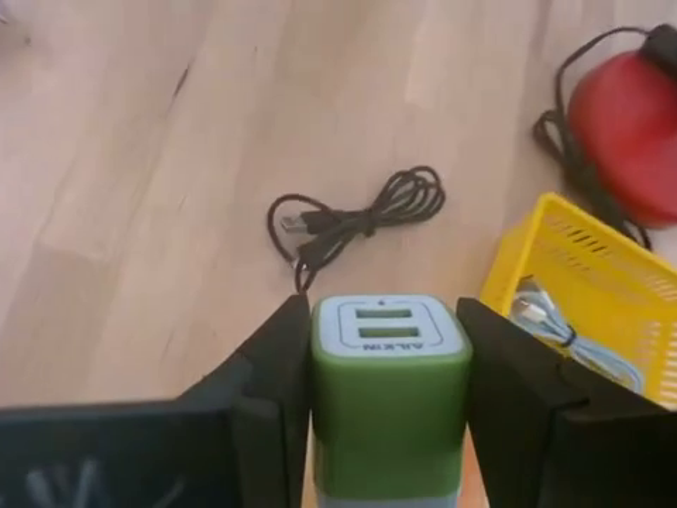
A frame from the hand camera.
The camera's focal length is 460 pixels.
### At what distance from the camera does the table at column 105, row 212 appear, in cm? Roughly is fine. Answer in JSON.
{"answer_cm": 26}

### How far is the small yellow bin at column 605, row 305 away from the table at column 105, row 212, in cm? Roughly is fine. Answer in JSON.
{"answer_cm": 35}

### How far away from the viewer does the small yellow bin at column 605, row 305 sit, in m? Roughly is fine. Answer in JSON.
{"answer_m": 0.34}

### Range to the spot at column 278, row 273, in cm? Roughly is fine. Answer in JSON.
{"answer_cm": 28}

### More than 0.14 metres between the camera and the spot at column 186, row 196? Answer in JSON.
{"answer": true}

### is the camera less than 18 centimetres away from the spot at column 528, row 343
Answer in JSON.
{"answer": true}

